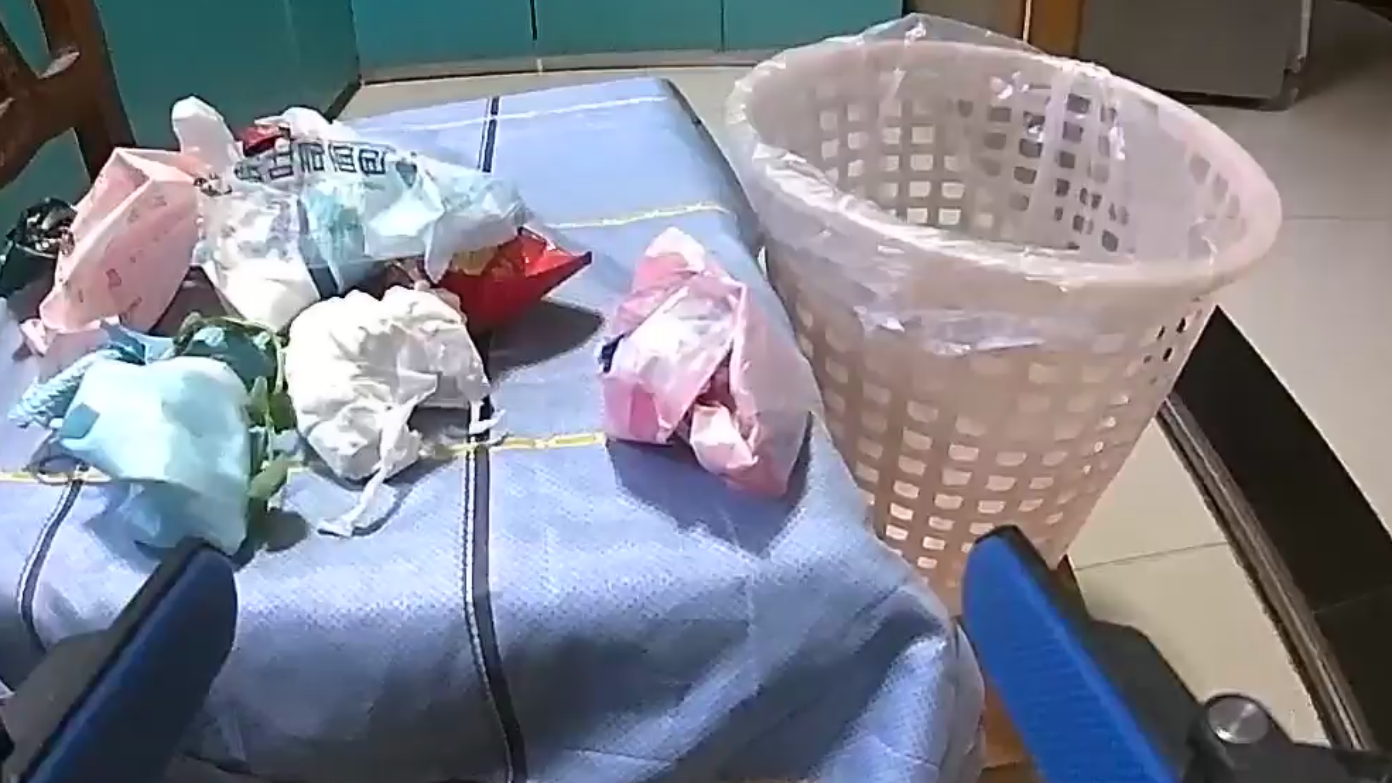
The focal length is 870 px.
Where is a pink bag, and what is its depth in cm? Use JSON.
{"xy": [701, 363], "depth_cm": 24.8}
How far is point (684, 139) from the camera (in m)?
0.508
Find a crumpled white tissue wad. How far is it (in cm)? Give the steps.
Pixel: (389, 378)
Edge pixels: (297, 425), (489, 381)
Apparent span = √((489 - 297)² + (425 - 381)²) = 197 px
Real span ≈ 6.9 cm
Depth = focal length × real span / apparent span = 870 × 6.9 / 197 = 30.5 cm
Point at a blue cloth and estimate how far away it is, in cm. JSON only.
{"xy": [616, 619], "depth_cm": 24.0}
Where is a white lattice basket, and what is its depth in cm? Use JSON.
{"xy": [998, 293], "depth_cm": 28.9}
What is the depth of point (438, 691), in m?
0.239
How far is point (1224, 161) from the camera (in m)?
0.363
